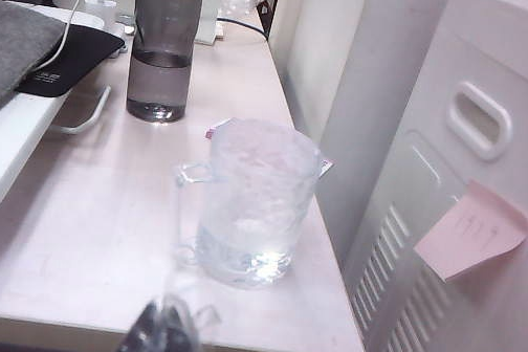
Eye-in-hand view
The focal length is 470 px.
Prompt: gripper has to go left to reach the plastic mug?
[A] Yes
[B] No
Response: B

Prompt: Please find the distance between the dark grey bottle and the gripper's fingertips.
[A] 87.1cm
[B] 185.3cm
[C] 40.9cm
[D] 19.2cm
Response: C

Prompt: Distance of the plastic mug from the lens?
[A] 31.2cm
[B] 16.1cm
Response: A

